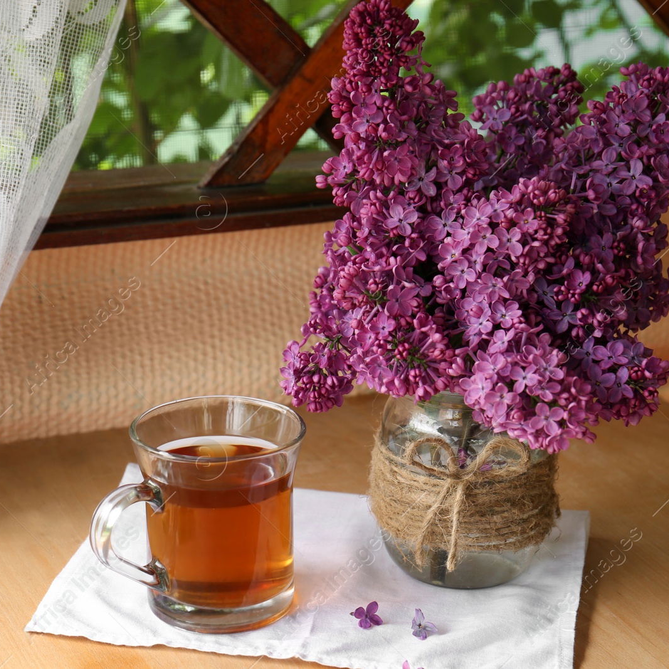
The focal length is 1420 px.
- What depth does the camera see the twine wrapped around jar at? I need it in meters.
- ~0.685 m
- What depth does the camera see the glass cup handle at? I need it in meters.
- ~0.665 m
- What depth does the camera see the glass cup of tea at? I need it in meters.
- ~0.665 m
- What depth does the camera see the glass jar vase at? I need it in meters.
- ~0.695 m
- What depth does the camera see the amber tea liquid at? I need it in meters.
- ~0.667 m
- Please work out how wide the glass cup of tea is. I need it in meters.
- ~0.092 m
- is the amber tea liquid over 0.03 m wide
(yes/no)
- Yes
